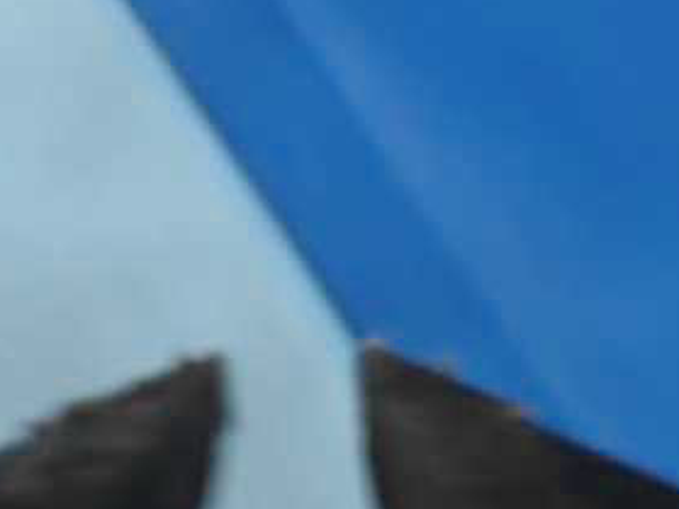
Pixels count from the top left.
what's the real distance pixel (210, 308) to pixel (113, 30) Answer: 2.7 inches.
Quick one: depth of pixel (210, 308)? Answer: 12.8 inches.
the depth at pixel (166, 327)? Answer: 12.7 inches.
From the camera, how far is pixel (113, 30)? Answer: 13.8 inches.
At what distance from the camera does pixel (239, 23) appear? Answer: 14.3 inches.
I'd like the distance from the camera to pixel (548, 54). Answer: 13.9 inches.
Give me the range from the camera to pixel (76, 10). Answer: 13.8 inches.
